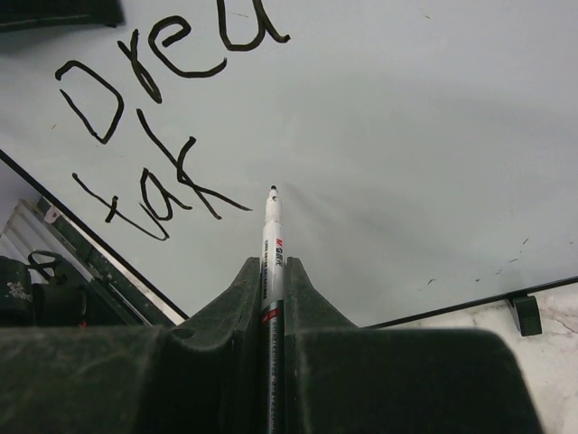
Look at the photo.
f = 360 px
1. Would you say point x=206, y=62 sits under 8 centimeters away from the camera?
No
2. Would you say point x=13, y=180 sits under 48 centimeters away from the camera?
No
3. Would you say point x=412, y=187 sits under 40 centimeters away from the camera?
Yes
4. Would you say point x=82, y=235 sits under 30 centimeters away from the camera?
No
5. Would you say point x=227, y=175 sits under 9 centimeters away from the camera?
No
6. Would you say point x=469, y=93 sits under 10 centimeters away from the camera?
No
